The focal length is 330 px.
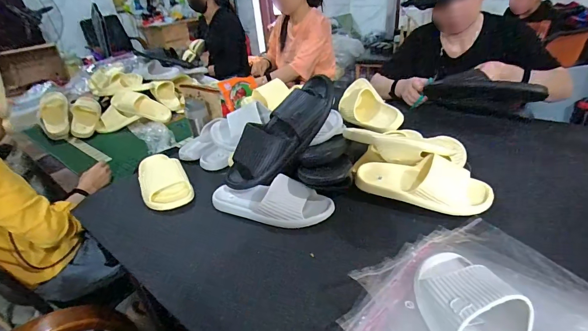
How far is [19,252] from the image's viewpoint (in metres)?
0.826

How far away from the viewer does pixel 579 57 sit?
81.85 inches

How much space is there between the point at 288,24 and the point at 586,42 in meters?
1.875

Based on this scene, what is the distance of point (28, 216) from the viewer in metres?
0.767

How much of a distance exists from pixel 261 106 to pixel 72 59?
2065 mm

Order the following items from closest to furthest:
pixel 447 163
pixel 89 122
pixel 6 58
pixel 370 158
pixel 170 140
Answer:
pixel 447 163 → pixel 370 158 → pixel 170 140 → pixel 89 122 → pixel 6 58

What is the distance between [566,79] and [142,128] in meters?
1.510

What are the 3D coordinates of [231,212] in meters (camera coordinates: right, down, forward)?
(-0.136, 0.103, 0.717)

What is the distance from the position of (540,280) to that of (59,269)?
1083 millimetres

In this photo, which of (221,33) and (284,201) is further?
(221,33)

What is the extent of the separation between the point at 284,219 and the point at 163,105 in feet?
3.608

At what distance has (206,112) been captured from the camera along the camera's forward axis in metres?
1.066

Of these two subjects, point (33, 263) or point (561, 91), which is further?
point (561, 91)

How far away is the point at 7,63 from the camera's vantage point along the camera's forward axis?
209.9 centimetres

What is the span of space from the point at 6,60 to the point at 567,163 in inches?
112.25

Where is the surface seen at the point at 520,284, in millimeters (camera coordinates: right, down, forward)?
(328, 173, 478)

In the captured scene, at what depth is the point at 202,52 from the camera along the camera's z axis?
2.203 metres

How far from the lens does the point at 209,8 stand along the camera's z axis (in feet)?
6.681

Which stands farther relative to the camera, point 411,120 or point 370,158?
point 411,120

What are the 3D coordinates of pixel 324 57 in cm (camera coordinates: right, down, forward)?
(15.5, -54.4, 166.6)

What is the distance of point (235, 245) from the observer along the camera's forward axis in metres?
0.712

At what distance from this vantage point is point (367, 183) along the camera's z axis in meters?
0.681

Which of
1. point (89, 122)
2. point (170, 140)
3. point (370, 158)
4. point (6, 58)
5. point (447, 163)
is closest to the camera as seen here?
point (447, 163)
